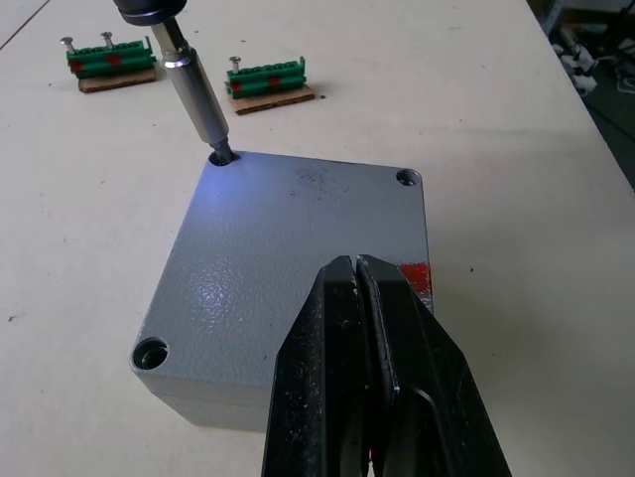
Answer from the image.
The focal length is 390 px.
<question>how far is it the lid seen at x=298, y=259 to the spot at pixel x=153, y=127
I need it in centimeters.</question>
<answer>That's roughly 15.4 centimeters.</answer>
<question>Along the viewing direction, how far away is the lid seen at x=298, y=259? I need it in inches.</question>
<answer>About 4.2 inches from the camera.</answer>
